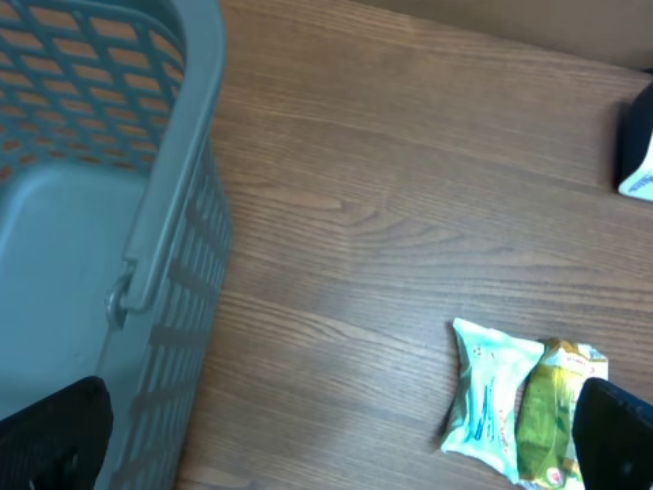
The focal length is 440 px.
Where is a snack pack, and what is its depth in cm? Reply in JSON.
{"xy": [501, 355], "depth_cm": 41.5}
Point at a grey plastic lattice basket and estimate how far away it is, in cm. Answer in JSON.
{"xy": [65, 218], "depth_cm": 45.7}
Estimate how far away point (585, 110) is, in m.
0.510
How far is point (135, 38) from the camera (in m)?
0.268
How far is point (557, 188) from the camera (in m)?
0.485
